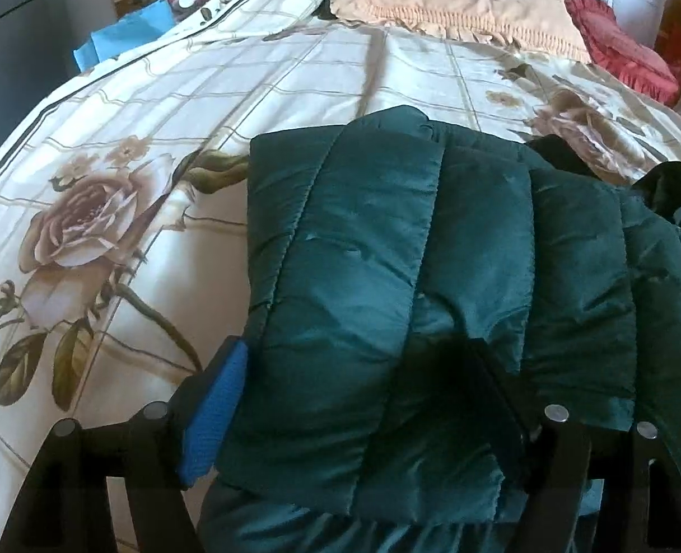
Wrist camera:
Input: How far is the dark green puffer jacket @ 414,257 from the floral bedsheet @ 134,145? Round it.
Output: approx 31 cm
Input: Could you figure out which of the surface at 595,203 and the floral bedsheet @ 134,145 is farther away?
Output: The floral bedsheet @ 134,145 is the farther one.
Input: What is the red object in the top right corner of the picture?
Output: It is a red cushion or pillow with a ruffled edge.
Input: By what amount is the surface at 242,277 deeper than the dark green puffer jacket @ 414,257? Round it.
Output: The surface at 242,277 is farther by 7 cm.
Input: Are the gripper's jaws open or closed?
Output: They are open.
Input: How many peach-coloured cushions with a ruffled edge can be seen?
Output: Just one.
